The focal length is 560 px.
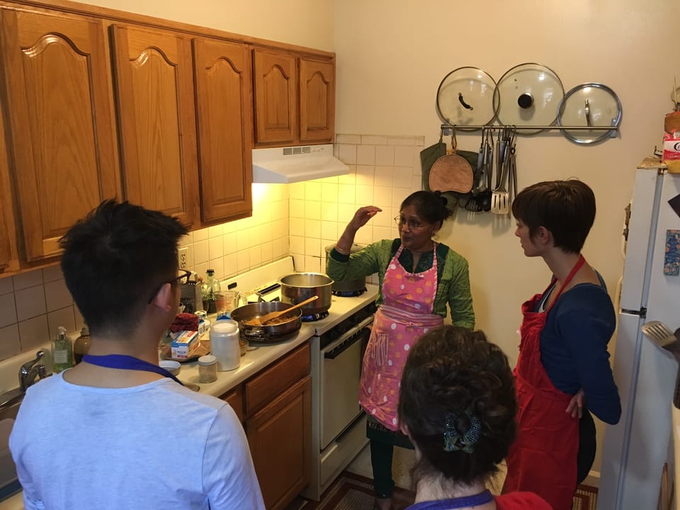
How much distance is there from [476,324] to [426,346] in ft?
6.99

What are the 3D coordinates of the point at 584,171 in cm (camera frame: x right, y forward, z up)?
(117, 271, 40)

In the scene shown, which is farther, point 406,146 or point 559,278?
point 406,146

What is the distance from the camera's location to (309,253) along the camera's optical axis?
3459 mm

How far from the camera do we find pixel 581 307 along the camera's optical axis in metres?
1.66

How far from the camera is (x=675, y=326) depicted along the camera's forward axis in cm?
195

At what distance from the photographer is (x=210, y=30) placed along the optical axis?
7.34ft

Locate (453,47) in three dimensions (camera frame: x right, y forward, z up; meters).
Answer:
(0.58, 2.89, 1.06)

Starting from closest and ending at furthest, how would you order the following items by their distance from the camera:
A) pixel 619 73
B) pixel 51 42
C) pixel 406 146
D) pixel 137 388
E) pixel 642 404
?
pixel 137 388
pixel 51 42
pixel 642 404
pixel 619 73
pixel 406 146

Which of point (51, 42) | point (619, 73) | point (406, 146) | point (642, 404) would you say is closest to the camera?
point (51, 42)

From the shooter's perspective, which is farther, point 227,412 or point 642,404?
point 642,404

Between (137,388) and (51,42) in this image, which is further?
(51,42)

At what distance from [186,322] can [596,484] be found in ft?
7.42

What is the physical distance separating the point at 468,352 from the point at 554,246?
90cm

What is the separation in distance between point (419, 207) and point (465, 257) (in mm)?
810

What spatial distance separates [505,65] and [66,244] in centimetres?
238

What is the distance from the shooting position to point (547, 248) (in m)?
1.79

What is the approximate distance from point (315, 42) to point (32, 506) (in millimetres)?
2573

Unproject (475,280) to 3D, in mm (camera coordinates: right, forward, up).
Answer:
(734, 3057, -140)

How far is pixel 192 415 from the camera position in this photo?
985mm

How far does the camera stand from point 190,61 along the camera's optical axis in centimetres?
216

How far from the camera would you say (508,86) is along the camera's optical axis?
2.78 metres

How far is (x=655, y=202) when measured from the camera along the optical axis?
190cm
